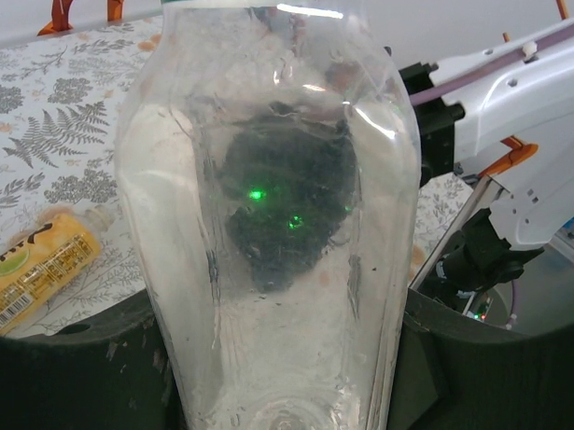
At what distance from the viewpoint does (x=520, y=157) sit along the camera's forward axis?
71.8 centimetres

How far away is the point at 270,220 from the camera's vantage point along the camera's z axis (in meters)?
0.07

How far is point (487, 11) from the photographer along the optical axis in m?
0.64

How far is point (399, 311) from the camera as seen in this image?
0.266ft

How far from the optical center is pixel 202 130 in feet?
0.23

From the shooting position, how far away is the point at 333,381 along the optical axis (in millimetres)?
87

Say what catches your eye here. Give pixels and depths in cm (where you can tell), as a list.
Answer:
- labelled bottle (273, 176)
- yellow bottle (35, 265): 34.2 cm

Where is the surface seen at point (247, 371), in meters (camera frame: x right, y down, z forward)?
(-0.009, 0.037, 0.087)

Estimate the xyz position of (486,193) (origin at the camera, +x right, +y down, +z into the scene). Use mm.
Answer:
(405, -44, 744)

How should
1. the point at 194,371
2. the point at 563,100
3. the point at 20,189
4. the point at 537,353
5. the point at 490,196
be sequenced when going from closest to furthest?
1. the point at 537,353
2. the point at 194,371
3. the point at 563,100
4. the point at 20,189
5. the point at 490,196

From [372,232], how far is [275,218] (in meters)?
0.02

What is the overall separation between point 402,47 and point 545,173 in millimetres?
474

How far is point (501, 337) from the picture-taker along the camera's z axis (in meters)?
0.07

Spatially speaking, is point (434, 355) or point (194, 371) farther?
point (194, 371)

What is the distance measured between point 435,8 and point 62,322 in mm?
780

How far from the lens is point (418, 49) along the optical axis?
0.74 metres

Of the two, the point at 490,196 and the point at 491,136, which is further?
the point at 490,196

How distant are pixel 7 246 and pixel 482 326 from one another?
480 mm
